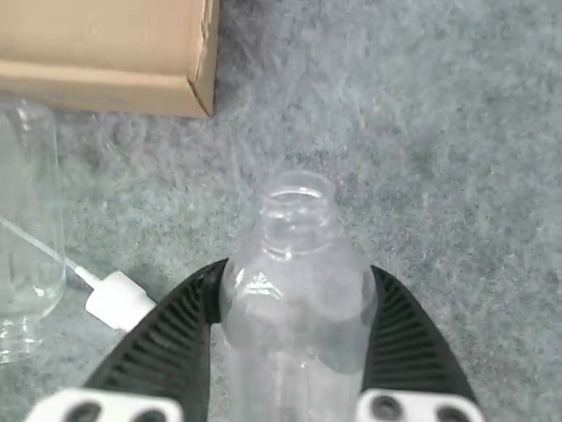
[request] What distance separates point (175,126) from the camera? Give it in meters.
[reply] 0.199 m
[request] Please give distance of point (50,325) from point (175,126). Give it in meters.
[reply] 0.119 m
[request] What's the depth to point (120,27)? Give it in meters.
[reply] 0.198 m
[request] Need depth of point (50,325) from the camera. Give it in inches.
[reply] 7.9 in
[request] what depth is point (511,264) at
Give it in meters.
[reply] 0.201 m
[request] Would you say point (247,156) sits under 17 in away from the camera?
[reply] Yep
